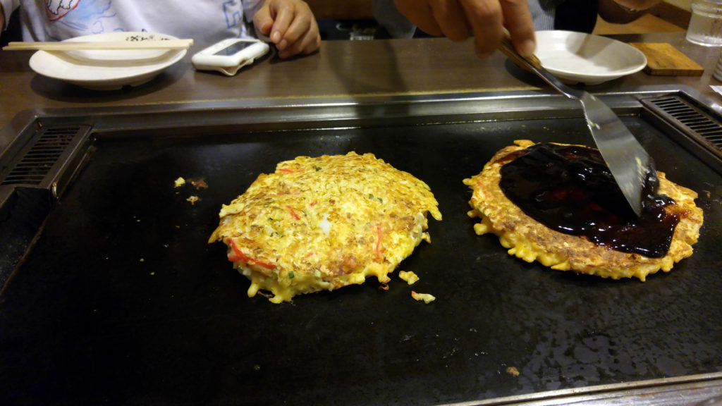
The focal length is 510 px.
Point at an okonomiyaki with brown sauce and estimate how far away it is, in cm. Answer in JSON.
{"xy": [580, 213], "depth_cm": 40.3}
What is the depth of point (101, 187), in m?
0.454
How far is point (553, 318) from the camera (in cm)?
35.7
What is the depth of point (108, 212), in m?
0.430
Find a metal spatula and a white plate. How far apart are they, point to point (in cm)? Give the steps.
Metal spatula: at (601, 132), depth ≈ 43.0 cm
White plate: at (107, 62), depth ≈ 56.1 cm
Offset in the image plane ≈ 49.6 cm
Depth offset = 56.1 - 43.0 = 13.1 cm
Distance = √(offset in the image plane² + depth offset²) = √(49.6² + 13.1²) = 51.3 cm
